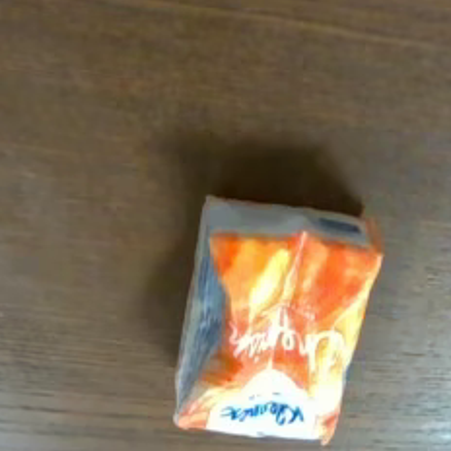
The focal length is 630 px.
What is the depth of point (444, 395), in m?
0.227
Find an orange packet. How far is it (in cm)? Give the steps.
Position in the image: (286, 271)
Edges: (186, 309), (357, 337)
Span in the image = sqrt((357 - 186)^2 + (337 - 309)^2) = 173 px
Real span ≈ 5.3 cm
Depth = focal length * real span / span in the image = 630 * 5.3 / 173 = 19.3 cm
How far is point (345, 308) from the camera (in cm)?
18.0
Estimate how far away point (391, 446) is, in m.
0.239
